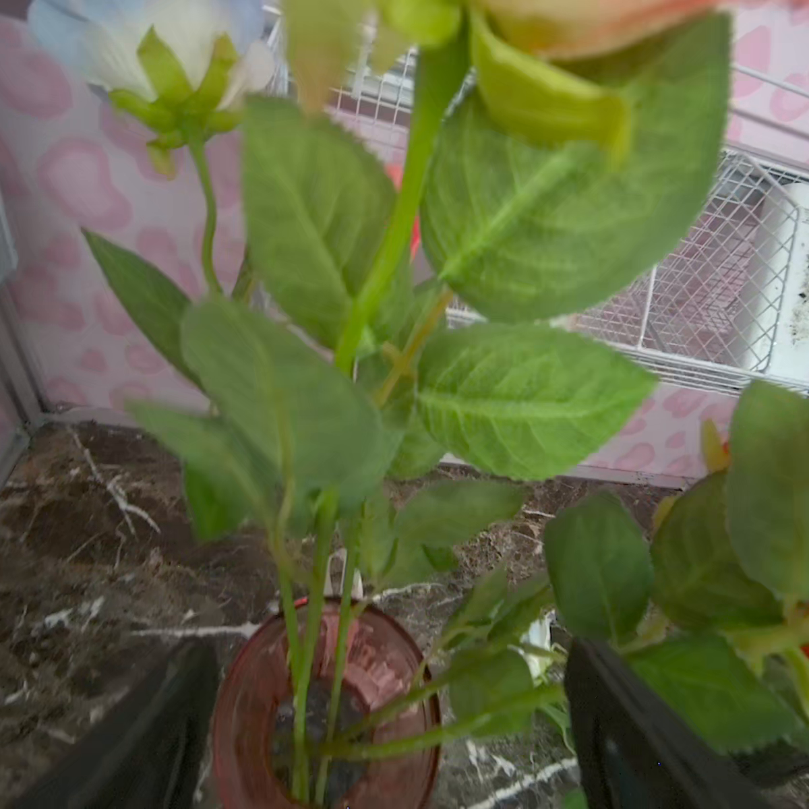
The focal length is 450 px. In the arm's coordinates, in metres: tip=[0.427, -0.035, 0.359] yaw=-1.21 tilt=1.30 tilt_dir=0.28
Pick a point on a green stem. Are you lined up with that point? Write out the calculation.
Green stem: pixel (195, 141)
Spot straight below the gripper: below the picture
Gap right in the picture ~ -0.090 m
Gap up in the picture ~ 0.179 m
Picture right, in the arm's axes = (cos(yaw), sin(yaw)) = (cos(-1.21), sin(-1.21)) = (0.353, -0.936)
Picture up, in the arm's axes = (-sin(yaw), cos(yaw)) = (0.936, 0.353)
Move = gap right * picture right + gap up * picture up = -0.090 * (0.353, -0.936) + 0.179 * (0.936, 0.353) = (0.136, 0.147) m
Target = tip + move = (0.427, -0.035) + (0.136, 0.147) = (0.563, 0.112) m
Distance to move = sqrt(0.136**2 + 0.147**2) = 0.200 m
Lined up (within 0.02 m)? 0.200 >= 0.02, so no
